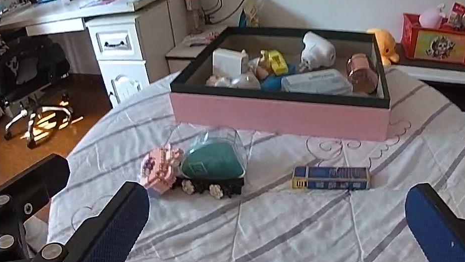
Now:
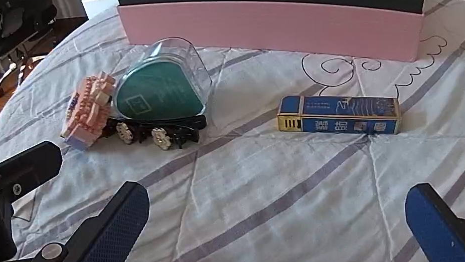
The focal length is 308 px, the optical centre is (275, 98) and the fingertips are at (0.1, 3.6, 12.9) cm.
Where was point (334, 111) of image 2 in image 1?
[327, 176]
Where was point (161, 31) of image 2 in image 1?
[203, 115]
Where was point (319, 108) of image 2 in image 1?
[318, 174]
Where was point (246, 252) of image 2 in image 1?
[276, 256]
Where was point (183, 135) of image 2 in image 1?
[232, 189]
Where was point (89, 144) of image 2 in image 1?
[161, 193]
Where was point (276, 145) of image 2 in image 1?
[291, 197]
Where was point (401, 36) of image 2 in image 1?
[375, 124]
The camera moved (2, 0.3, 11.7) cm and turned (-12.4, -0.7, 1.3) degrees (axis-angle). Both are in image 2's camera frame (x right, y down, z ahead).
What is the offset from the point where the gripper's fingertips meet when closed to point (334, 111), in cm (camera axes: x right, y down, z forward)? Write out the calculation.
Match in image 1: (327, 176)
Lens distortion: small
Corrected for the turn = (327, 176) rotated by (12.4, 0.7, -1.3) degrees = (330, 107)
Disparity in x = 330 − 334 = -4 px, too small to triangulate
Estimated depth ≈ 19.1 cm
Right of the camera = (x − centre x) × depth / focal length = (334 − 275) × 19.1 / 308 = 3.7 cm
Down from the camera = (y − centre y) × depth / focal length = (111 − 98) × 19.1 / 308 = 0.8 cm
Offset = (right, down, depth) − fingertips = (3.7, 0.8, 19.1) − (0.1, 3.6, 12.9) = (3.6, -2.8, 6.2) cm
Between the fingers? no
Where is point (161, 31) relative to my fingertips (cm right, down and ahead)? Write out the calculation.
Match in image 1: (203, 115)
Lens distortion: too large to triangulate
Estimated depth ≈ 27.8 cm
Right of the camera ≈ -10.9 cm
Down from the camera ≈ -6.5 cm
Offset = (right, down, depth) − fingertips = (-10.9, -6.5, 27.8) − (0.1, 3.6, 12.9) = (-11.0, -10.1, 14.9) cm
Between the fingers? no
